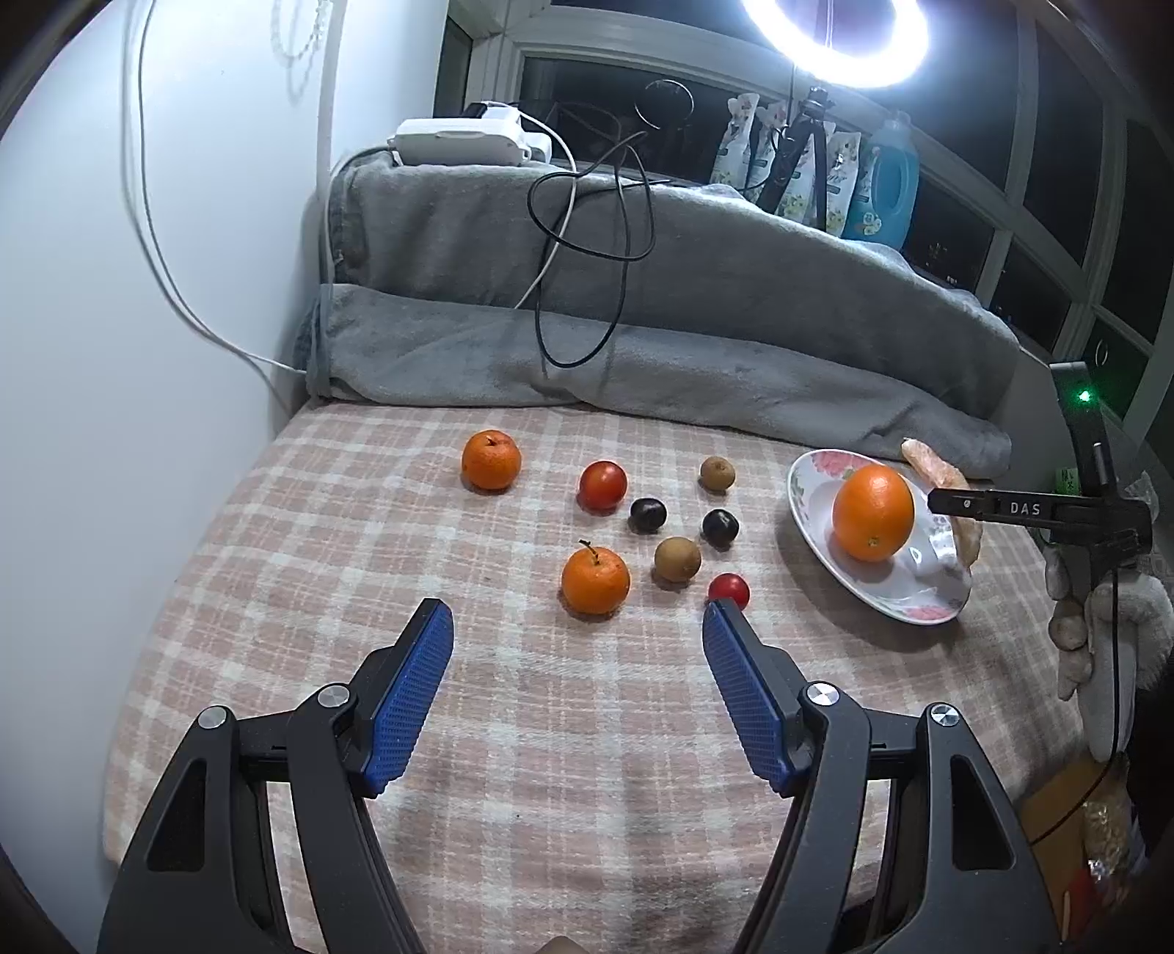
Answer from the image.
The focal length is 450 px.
(1) To carry something from the small orange located at (874, 501) over to the small red fruit located at (605, 481), which direction in the camera image does the arm travel, right or left?
a) left
b) right
Solution: a
(2) With zero at the image's left edge, would a horizontal ruler reading at the small red fruit located at (605, 481) exceed one at the small orange located at (874, 501)?
a) no
b) yes
Solution: a
(3) If this photo were flipped left to right, which half would the part of the flowered plate located at (923, 588) appear in, right or left?
a) left
b) right
Solution: a
